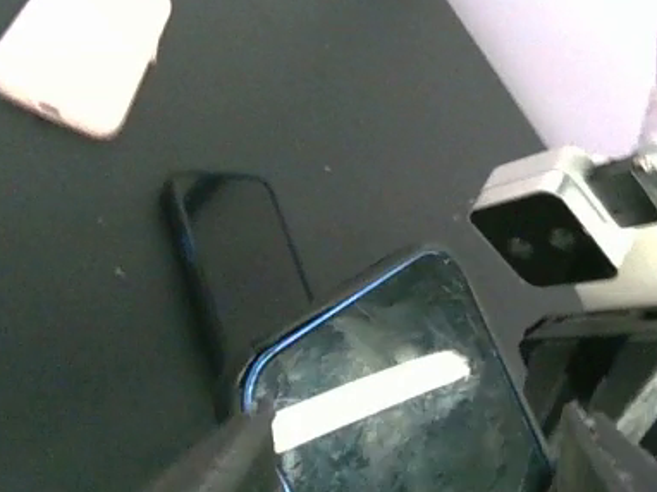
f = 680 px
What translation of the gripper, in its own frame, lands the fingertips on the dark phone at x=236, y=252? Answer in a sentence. It's 11.0 centimetres to the left, 12.2 centimetres down and 28.0 centimetres forward.
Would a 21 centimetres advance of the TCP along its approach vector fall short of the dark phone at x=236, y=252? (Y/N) Y
